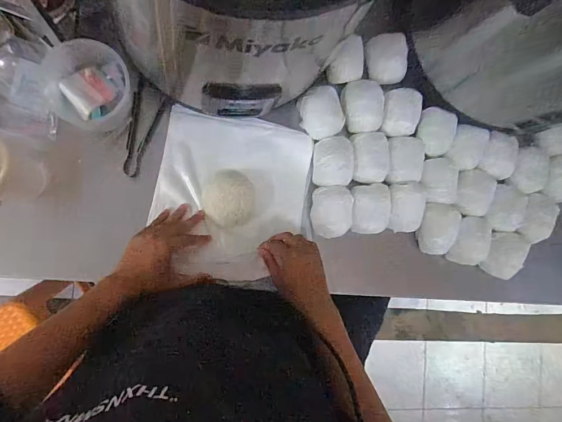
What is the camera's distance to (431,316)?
5.107ft

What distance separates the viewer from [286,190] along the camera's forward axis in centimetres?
61.1

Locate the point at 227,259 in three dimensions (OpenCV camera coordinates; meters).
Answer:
(-0.091, 0.081, 0.563)

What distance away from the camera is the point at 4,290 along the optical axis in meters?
1.188

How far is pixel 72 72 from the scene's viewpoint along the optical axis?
501 millimetres

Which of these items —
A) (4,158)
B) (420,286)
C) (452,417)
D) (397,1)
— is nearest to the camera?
(4,158)

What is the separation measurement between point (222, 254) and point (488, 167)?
52.2 cm

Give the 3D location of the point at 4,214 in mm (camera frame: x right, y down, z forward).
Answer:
(-437, 5, 505)

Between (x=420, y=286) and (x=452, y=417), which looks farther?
(x=452, y=417)

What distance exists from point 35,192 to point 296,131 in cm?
44.7

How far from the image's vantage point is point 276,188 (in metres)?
0.608

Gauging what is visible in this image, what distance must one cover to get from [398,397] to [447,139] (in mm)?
1349

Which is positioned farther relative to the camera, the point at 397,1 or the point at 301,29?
the point at 397,1

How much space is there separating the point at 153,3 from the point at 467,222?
0.619m

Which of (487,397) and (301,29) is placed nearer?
(301,29)

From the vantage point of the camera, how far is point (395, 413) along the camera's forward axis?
62.35 inches

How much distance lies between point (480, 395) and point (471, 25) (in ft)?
5.164

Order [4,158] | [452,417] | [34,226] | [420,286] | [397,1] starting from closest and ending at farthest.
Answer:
[4,158] → [34,226] → [397,1] → [420,286] → [452,417]

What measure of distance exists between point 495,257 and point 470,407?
48.16 inches

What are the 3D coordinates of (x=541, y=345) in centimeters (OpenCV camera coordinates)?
(113.9, 59.2, 159.4)

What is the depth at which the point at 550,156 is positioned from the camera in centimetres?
71.2

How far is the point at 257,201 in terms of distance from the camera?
600 millimetres

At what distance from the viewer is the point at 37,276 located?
1.742ft
